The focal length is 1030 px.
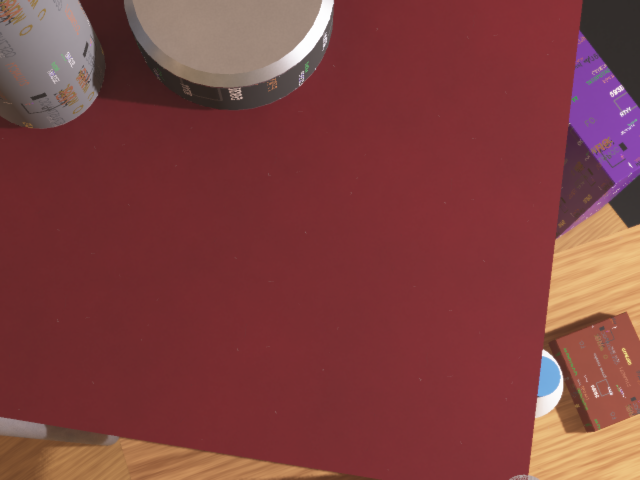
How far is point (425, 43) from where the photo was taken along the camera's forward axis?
44.4cm

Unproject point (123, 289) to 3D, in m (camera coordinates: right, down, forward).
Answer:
(-0.080, 0.020, 0.421)

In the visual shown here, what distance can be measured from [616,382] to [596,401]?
0.025m

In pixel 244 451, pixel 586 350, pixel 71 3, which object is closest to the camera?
pixel 71 3

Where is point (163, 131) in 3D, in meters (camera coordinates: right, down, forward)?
(-0.066, -0.046, 0.435)

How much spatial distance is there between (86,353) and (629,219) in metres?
1.472

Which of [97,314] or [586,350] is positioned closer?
[97,314]

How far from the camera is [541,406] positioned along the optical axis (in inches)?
31.30

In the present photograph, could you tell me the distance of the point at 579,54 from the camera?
792mm

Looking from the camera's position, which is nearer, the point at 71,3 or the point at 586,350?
the point at 71,3

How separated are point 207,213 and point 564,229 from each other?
56.0 centimetres

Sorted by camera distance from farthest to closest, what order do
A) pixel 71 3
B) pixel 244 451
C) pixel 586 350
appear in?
pixel 586 350 > pixel 244 451 > pixel 71 3

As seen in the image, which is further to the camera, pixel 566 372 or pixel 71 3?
pixel 566 372

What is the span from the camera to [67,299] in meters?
0.420

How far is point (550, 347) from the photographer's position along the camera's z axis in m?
0.937

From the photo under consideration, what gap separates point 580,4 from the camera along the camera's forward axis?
17.66 inches

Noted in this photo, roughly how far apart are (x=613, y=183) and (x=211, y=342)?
1.474 ft

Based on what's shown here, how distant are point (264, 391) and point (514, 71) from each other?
172 millimetres

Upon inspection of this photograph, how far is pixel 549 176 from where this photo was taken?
0.432 m

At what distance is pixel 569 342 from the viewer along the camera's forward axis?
0.913 meters

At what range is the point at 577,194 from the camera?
0.846m

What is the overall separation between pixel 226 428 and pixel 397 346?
0.076 m

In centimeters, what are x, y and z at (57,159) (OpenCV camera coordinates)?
(-11.0, -3.4, 43.2)
